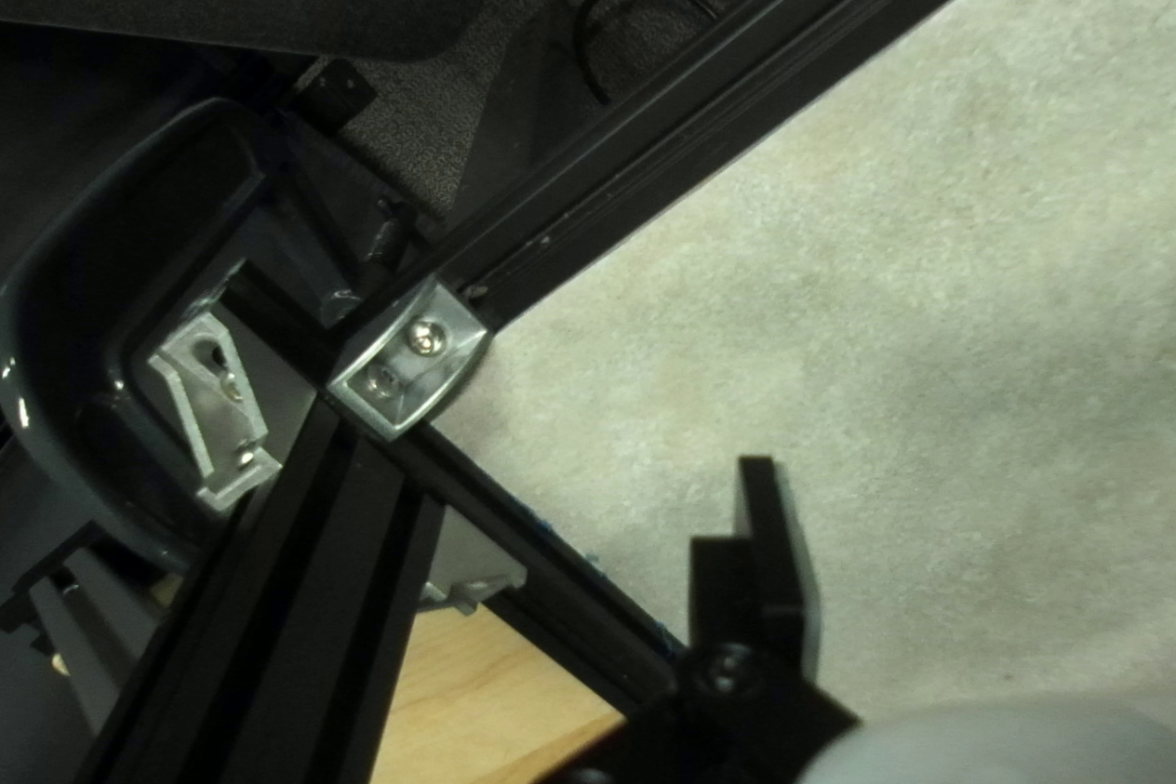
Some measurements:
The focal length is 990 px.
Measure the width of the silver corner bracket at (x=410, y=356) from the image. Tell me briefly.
It's about 23 millimeters across.
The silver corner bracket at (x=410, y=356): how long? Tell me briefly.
I'd guess 34 millimeters.
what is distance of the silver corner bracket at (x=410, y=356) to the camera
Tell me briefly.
Somewhere near 226 millimeters.
